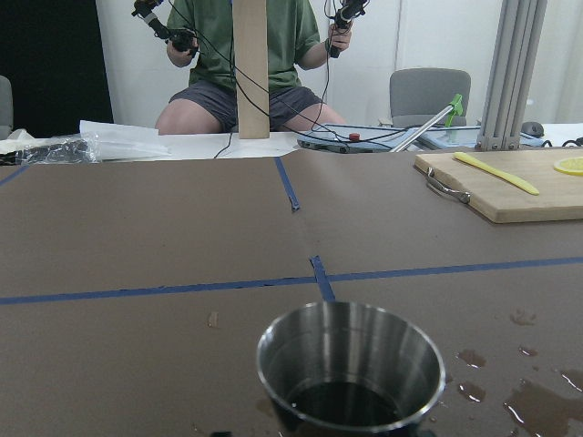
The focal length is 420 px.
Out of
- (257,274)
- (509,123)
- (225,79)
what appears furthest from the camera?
(225,79)

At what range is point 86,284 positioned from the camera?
361 millimetres

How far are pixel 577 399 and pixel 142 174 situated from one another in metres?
0.583

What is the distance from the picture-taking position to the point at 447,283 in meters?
0.358

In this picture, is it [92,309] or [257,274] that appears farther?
[257,274]

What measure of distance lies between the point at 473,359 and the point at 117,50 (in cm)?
246.7

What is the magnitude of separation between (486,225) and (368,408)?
322 mm

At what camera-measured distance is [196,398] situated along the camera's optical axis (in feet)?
0.813

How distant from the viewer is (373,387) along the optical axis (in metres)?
0.214

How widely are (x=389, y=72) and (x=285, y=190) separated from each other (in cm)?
228.9

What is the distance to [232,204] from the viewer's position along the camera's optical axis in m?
0.525

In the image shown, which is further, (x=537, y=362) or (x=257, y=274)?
(x=257, y=274)

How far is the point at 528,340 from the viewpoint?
292 millimetres

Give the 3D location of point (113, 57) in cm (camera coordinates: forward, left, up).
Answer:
(227.7, 96.1, 87.9)

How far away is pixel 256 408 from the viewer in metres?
0.240

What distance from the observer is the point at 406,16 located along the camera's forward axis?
97.81 inches

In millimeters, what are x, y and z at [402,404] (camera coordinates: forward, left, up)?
(203, -53, -88)

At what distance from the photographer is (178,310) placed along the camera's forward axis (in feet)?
1.066

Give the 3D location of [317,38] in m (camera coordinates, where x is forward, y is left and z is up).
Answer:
(1.636, -0.099, 0.705)

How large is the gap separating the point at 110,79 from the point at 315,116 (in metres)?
1.401

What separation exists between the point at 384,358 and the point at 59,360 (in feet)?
0.688

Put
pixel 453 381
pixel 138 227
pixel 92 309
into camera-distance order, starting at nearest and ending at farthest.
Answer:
pixel 453 381, pixel 92 309, pixel 138 227

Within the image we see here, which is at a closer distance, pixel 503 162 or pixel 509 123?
pixel 503 162
